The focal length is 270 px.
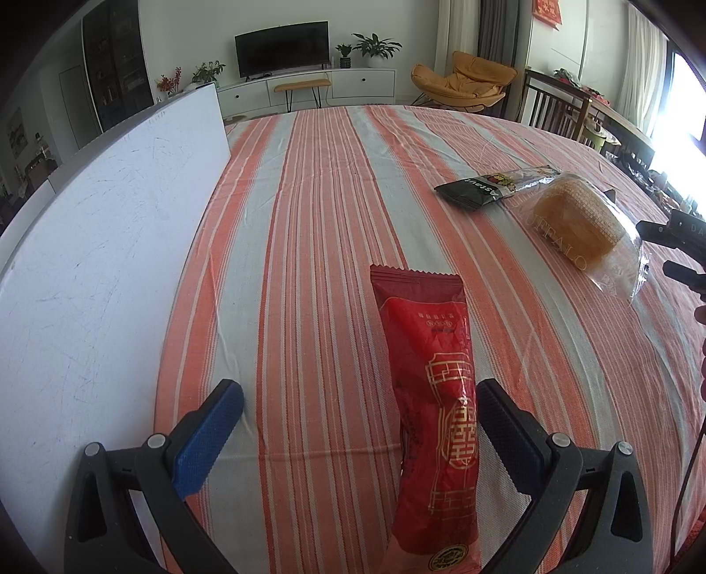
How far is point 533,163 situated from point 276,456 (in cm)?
42.0

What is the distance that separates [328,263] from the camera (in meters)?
0.16

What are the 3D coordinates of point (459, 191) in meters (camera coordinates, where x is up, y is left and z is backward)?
(0.092, -0.084, -0.198)

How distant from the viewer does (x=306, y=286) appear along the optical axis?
0.15m

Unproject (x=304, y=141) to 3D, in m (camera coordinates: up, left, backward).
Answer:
(0.197, 0.064, -0.284)

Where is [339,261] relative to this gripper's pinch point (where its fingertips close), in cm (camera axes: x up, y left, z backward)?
(6.0, 1.0, -3.2)

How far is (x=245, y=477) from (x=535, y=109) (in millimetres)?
2593

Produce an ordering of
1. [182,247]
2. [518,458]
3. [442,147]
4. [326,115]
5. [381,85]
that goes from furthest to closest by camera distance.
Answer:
[381,85]
[326,115]
[442,147]
[182,247]
[518,458]

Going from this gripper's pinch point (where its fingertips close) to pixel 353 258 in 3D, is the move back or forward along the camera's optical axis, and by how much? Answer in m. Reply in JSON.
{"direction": "forward", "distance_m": 0.033}

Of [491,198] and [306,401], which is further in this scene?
[491,198]

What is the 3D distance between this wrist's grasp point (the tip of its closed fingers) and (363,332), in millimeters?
21

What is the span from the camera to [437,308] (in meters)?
0.10

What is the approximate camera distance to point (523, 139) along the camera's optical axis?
0.34 meters

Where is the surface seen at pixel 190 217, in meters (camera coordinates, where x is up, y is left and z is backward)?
(0.067, 0.129, -0.175)

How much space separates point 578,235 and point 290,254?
0.671 ft

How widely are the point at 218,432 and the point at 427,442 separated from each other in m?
0.07

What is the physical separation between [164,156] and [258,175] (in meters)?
0.12

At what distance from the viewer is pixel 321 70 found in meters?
1.75

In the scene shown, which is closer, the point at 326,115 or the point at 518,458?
the point at 518,458

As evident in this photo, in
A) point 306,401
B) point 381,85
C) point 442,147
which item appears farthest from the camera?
point 381,85

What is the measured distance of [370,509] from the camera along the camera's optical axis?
85 millimetres

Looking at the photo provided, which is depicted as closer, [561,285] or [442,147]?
[561,285]

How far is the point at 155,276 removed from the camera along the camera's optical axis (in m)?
0.12

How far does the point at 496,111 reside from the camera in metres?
1.76

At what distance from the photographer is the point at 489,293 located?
0.15 meters

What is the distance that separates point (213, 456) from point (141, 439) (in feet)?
0.17

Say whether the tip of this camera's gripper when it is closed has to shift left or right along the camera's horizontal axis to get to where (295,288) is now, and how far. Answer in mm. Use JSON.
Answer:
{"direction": "left", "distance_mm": 34}
